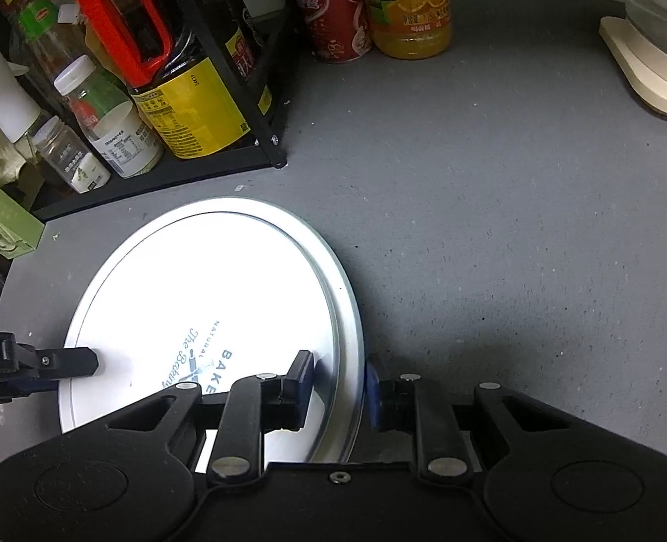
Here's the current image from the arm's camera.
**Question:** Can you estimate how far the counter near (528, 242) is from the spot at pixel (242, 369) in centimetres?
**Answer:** 17.5

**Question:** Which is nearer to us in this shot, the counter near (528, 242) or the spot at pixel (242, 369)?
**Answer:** spot at pixel (242, 369)

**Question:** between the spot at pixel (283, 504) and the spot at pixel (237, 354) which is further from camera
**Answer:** spot at pixel (237, 354)

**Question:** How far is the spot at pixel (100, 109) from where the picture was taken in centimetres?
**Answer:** 25.3

